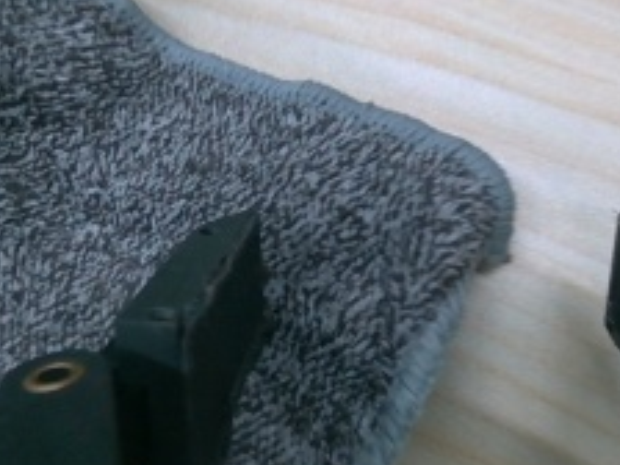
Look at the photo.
**Question:** The spot at pixel column 458, row 67 is how far from the camera? Roughly is fine. Tell me briefly.
**Answer:** Its depth is about 13 cm.

**Question:** Distance of the towel at column 408, row 214 from the lens? Roughly is fine. Tell me briefly.
**Answer:** 10 cm, roughly.

**Question:** From where this photo was taken, how far away is the spot at pixel column 433, row 375? Roughly is fine. Tell me briefly.
**Answer:** It's 11 cm away.

**Question:** What's the distance to the spot at pixel column 153, row 81 from the camera position? Roughly is fine. Tell me briefly.
**Answer:** I'd estimate 12 cm.

**Question:** The spot at pixel column 585, row 206 nearer to the lens than the spot at pixel column 164, row 322?
**Answer:** No

